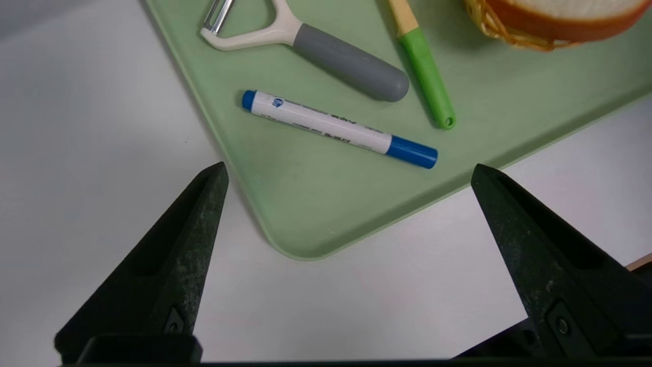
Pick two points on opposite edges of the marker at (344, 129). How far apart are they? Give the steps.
Actual size ≈ 14.7 cm
Edges: (241, 97), (437, 159)
Size in the image = √((437 − 241)² + (159 − 97)²) = 206 px
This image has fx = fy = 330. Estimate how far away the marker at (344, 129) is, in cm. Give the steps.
Depth = focal length × actual size / size in the image = 330 × 14.7 / 206 = 23.5 cm
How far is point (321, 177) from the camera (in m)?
0.249
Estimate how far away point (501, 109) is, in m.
0.260
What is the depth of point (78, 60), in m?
0.221
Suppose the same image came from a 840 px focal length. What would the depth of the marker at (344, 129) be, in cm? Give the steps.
Depth = focal length × actual size / size in the image = 840 × 14.7 / 206 = 59.9 cm
